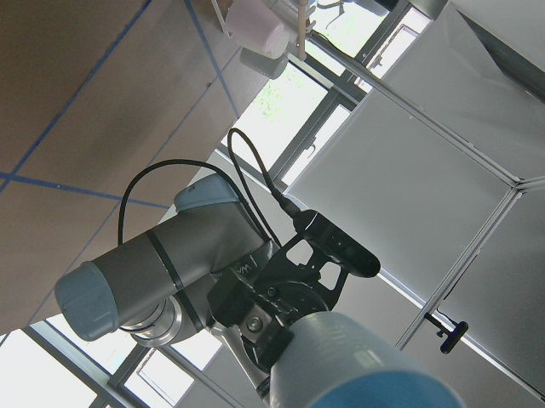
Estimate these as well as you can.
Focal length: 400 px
Guess how far the spot at pixel [129, 156] is from the lens.
A. 87.8 centimeters B. 42.5 centimeters C. 374.1 centimeters D. 181.2 centimeters
Answer: A
Taking the spot at pixel [51, 20] as the closer one, how much farther is the spot at pixel [229, 65]?
A. 11.5 centimeters B. 25.0 centimeters C. 118.9 centimeters D. 54.5 centimeters
Answer: D
Tell me how far it is between the spot at pixel [345, 328] and the spot at pixel [399, 395].
A. 17.2 centimeters B. 8.6 centimeters C. 4.3 centimeters
Answer: C
closest to cam between the spot at pixel [95, 198] and the spot at pixel [399, 395]?
A. the spot at pixel [399, 395] B. the spot at pixel [95, 198]
Answer: A
Judging by depth only, is the spot at pixel [345, 328] nearer to the viewer than the spot at pixel [236, 263]?
A. No B. Yes
Answer: B
Please estimate how far the spot at pixel [129, 156] lies from the spot at pixel [51, 20].
A. 66.6 centimeters B. 42.3 centimeters
Answer: B
